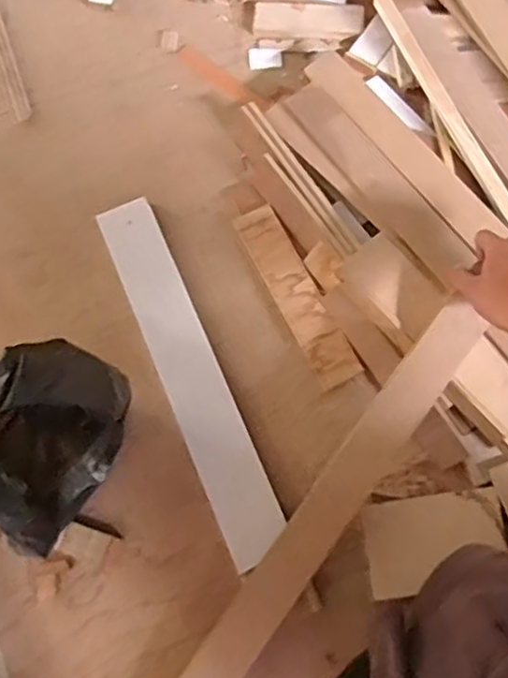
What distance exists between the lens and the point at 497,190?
74.9 cm

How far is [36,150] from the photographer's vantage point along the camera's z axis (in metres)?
0.852

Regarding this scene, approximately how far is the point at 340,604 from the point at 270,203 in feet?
1.492

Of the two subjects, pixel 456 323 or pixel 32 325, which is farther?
pixel 32 325

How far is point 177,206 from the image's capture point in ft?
2.681

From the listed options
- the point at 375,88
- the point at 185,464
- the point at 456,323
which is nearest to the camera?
the point at 456,323

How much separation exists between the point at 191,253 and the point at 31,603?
408 mm

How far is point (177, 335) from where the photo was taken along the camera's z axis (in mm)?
769

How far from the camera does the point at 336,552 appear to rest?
0.706 m

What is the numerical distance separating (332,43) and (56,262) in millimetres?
454

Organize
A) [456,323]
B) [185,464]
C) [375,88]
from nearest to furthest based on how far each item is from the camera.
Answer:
[456,323] < [185,464] < [375,88]

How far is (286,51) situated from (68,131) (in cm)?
30.1

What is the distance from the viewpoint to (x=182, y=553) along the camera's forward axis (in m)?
0.732

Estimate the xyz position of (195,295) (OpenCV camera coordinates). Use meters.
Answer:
(-0.067, -0.052, 0.785)

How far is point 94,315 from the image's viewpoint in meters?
0.800

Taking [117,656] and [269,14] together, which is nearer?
[117,656]

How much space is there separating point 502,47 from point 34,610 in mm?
830

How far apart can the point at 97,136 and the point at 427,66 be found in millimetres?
418

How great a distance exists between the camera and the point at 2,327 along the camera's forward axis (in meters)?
0.812

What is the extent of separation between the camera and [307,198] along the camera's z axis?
0.759 metres

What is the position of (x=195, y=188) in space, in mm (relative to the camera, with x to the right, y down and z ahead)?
(-71, -187, 823)

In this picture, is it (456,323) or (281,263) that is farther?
(281,263)

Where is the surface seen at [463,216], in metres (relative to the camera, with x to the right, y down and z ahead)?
(0.241, -0.141, 0.734)
